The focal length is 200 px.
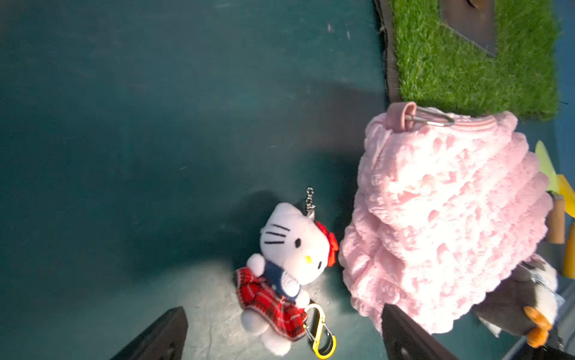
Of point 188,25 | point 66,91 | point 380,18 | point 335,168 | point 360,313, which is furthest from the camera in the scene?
point 380,18

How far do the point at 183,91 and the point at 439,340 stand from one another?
374 millimetres

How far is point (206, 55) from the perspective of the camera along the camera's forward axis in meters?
0.14

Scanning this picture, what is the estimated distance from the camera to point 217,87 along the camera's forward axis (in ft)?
0.47

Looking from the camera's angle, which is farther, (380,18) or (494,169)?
(380,18)

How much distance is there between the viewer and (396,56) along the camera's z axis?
0.21 metres

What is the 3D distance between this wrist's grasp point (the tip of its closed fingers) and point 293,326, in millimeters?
37

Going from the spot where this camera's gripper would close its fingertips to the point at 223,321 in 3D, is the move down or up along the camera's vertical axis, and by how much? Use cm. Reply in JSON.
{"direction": "down", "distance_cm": 3.6}

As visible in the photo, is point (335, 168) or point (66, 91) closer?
point (66, 91)

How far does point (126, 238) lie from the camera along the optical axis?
0.397ft

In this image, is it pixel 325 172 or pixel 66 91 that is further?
pixel 325 172

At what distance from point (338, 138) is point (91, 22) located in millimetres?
182

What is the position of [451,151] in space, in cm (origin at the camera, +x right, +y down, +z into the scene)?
(10.8, -2.5, 13.0)

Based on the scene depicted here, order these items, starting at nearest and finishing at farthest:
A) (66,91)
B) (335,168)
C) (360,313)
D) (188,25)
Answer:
1. (66,91)
2. (188,25)
3. (360,313)
4. (335,168)

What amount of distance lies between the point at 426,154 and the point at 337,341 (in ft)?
0.54

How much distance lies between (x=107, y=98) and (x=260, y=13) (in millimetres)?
122

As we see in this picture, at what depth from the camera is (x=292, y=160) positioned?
168 millimetres

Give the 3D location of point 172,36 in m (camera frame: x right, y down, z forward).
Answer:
(-0.073, -0.095, 0.131)

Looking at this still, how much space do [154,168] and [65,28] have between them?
8.2cm

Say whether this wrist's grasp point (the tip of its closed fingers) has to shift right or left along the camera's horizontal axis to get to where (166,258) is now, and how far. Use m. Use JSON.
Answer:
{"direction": "left", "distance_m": 0.076}

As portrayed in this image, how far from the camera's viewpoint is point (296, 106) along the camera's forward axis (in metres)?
0.17

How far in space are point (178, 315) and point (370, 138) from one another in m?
0.14

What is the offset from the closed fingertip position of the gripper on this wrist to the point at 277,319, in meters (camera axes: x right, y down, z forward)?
(-0.004, 0.020, 0.024)

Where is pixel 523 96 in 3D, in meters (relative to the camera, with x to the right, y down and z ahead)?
(0.396, -0.150, 0.333)

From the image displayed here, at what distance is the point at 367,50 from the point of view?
20.4 cm

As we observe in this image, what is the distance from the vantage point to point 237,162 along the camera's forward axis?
14.9 centimetres

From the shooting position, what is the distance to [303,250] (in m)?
0.13
